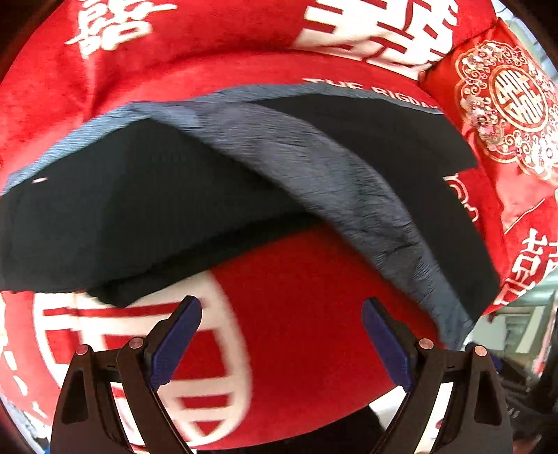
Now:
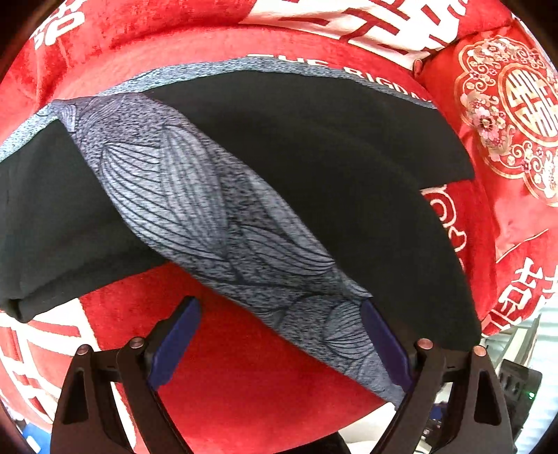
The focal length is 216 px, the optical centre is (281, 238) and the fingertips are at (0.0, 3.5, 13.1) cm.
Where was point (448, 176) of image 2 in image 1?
[458, 166]
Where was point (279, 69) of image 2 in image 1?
[336, 93]
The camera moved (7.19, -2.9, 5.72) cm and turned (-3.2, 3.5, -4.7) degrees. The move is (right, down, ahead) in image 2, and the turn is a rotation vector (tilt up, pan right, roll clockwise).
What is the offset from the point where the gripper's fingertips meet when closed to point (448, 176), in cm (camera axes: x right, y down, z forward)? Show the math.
Match in image 1: (458, 166)
Lens distortion: too large to triangulate
Estimated depth ~ 19.9 cm
Right of the camera ~ 20.5 cm
Down from the camera ~ -7.7 cm
From the fingertips = (right, down, depth) - fingertips = (20.5, -7.7, 19.9) - (0.0, 3.5, 13.1) = (20.5, -11.2, 6.8) cm
Between the fingers? no
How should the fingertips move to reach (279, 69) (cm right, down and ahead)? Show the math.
Match in image 1: (336, 93)
Lens distortion: too large to triangulate
Estimated depth ~ 15.4 cm
Right of the camera ~ -0.2 cm
Down from the camera ~ -15.6 cm
From the fingertips = (right, down, depth) - fingertips = (-0.2, -15.6, 15.4) - (0.0, 3.5, 13.1) = (-0.2, -19.1, 2.3) cm
Between the fingers? no
